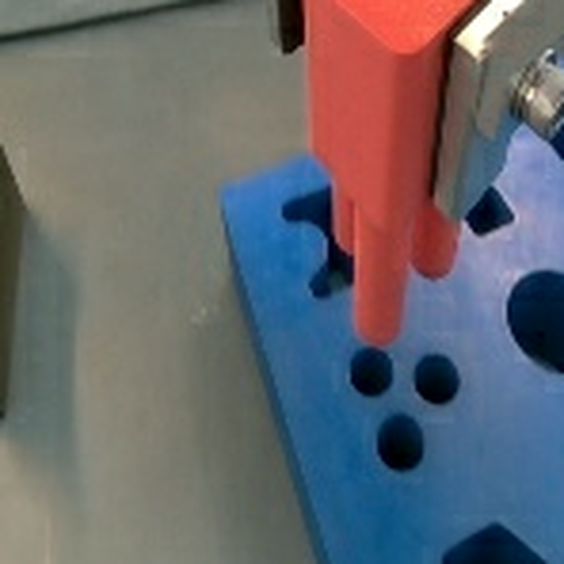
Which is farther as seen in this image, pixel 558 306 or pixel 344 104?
pixel 558 306

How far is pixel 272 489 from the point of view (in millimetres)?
278

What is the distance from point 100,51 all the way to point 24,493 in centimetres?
27.4

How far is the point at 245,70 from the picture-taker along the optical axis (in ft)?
1.450

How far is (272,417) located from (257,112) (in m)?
0.183

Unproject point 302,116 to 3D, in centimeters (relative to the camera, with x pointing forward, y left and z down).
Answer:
(40.9, -1.5, -8.7)

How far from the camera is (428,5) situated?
11.2 cm

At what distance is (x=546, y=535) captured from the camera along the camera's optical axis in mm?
204

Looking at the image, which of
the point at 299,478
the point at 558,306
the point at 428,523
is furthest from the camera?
the point at 558,306

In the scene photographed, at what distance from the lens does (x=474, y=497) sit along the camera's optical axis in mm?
213

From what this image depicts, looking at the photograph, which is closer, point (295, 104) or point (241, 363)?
point (241, 363)

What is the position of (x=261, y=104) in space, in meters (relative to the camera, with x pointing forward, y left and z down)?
(0.419, 0.014, -0.094)

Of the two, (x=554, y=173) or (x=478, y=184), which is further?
(x=554, y=173)

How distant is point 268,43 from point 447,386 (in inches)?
11.14

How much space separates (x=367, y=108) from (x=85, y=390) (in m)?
0.233

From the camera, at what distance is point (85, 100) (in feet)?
1.437

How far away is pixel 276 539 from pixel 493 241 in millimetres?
140

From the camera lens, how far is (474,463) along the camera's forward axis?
0.721 feet

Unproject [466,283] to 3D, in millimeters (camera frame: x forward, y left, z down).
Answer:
(260, -83, 1)

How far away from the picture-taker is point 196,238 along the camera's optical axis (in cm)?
36.0

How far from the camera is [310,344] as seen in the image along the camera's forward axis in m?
0.253

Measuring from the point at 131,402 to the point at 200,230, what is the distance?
0.297 feet

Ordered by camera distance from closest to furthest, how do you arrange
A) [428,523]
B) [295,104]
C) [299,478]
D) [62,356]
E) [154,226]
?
[428,523]
[299,478]
[62,356]
[154,226]
[295,104]
